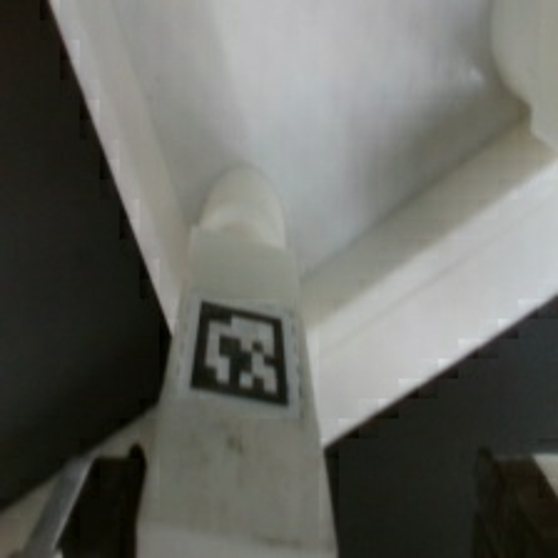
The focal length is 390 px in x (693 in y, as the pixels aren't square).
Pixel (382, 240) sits 0.14 metres from the camera.
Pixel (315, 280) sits 0.15 metres from the camera.
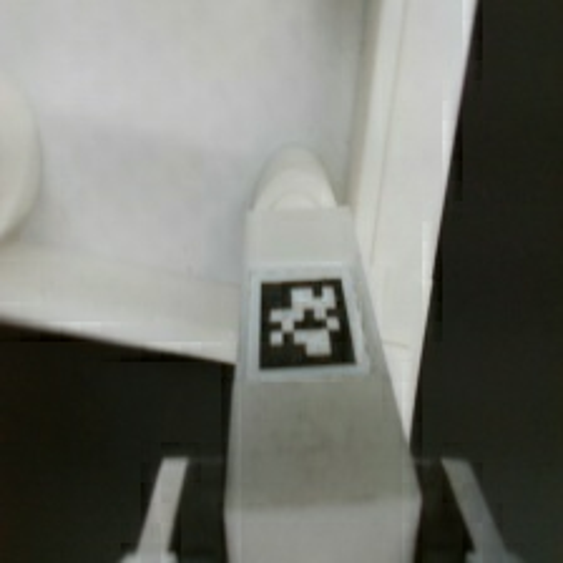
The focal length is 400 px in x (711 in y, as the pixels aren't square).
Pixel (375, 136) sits 0.14 metres from the camera.
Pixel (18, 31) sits 0.15 metres from the camera.
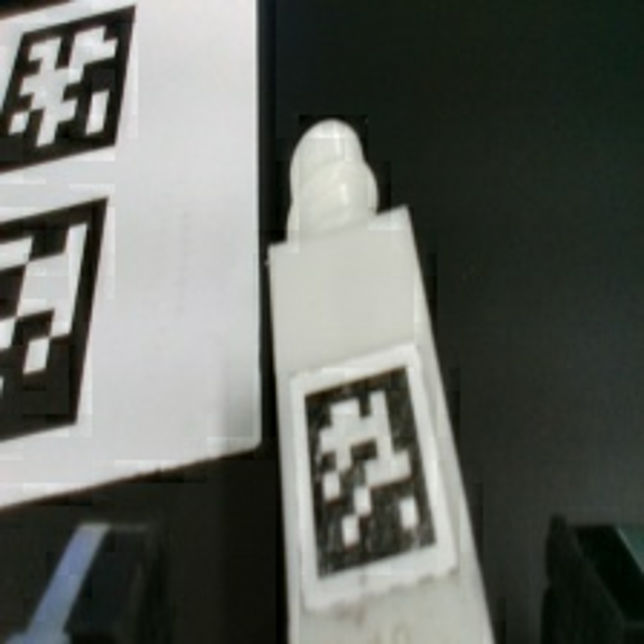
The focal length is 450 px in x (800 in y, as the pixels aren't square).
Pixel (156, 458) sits 0.12 metres from the camera.
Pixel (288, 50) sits 0.17 metres from the camera.
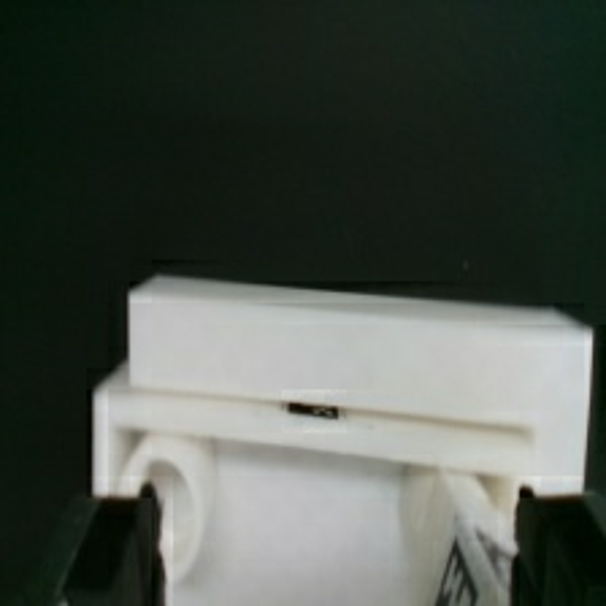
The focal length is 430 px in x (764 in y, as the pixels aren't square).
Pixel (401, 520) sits 0.19 metres from the camera.
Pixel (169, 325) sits 0.16 metres from the camera.
